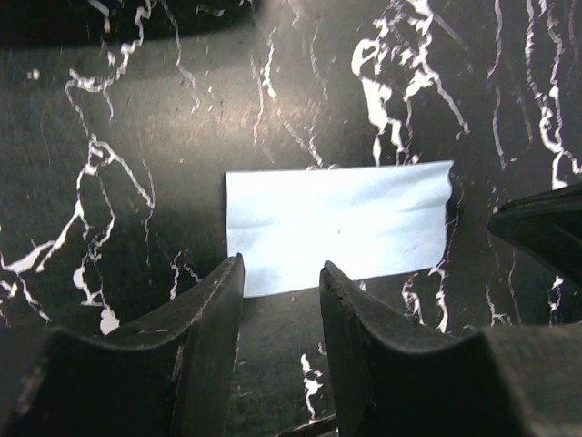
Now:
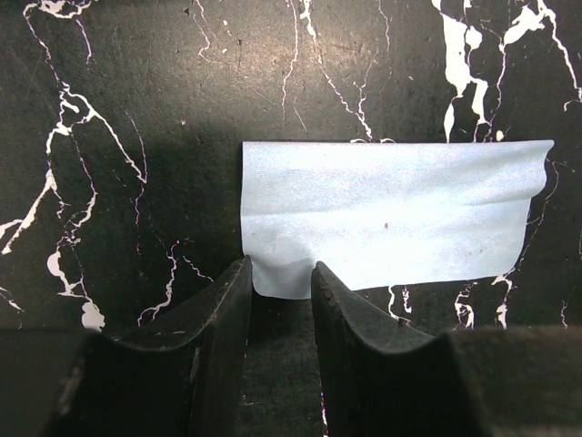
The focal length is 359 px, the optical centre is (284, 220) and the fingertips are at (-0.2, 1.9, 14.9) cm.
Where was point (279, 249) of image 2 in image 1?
[257, 253]
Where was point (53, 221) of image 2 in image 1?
[79, 242]
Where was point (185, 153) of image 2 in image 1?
[183, 183]
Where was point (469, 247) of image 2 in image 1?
[405, 245]
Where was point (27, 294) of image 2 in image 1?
[56, 305]
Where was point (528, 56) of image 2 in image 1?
[425, 104]
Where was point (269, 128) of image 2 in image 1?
[245, 162]
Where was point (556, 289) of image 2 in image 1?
[479, 276]
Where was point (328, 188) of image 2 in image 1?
[293, 205]
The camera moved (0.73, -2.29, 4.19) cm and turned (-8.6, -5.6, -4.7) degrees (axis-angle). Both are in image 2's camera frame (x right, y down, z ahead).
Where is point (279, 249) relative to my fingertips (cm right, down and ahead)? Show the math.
Match in image 1: (257, 253)
Lens distortion: small
Corrected for the turn = (257, 253) rotated by (8.6, 5.6, 4.7) degrees = (292, 198)
Disparity in y = 198 − 249 = -51 px
Pixels from centre = 198 − 220 = -22 px
Depth = (focal length × move down − pixels from centre × move ahead) / disparity = (359 × (-2.29) − (-22) × 4.19) / (-51) = (-822.11 − (-92.18)) / (-51) = -729.93 / (-51) = 14.3 cm
Right of the camera = (x − centre x) × depth / focal length = (279 − 284) × 14.3 / 359 = -0.2 cm
Down from the camera = (y − centre y) × depth / focal length = (249 − 220) × 14.3 / 359 = 1.2 cm
Offset = (right, down, depth) − fingertips = (-0.2, 1.2, 14.3) − (-0.2, 1.9, 14.9) = (0.0, -0.7, -0.6) cm
Would closing now pinch that exact spot? yes
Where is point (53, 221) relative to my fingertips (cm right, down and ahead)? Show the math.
Match in image 1: (79, 242)
Lens distortion: small
Corrected for the turn = (79, 242) rotated by (8.6, 5.6, 4.7) degrees = (123, 173)
Disparity in x = 123 − 53 = 70 px
Pixels from centre = 123 − 284 = -161 px
Depth = (focal length × move right − pixels from centre × move ahead) / disparity = (359 × 0.73 − (-161) × 4.19) / 70 = (262.07 − (-674.59)) / 70 = 936.66 / 70 = 13.4 cm
Right of the camera ≈ -8.8 cm
Down from the camera ≈ 0.0 cm
Offset = (right, down, depth) − fingertips = (-8.8, 0.0, 13.4) − (-0.2, 1.9, 14.9) = (-8.6, -1.9, -1.5) cm
Would closing now pinch that exact spot? no
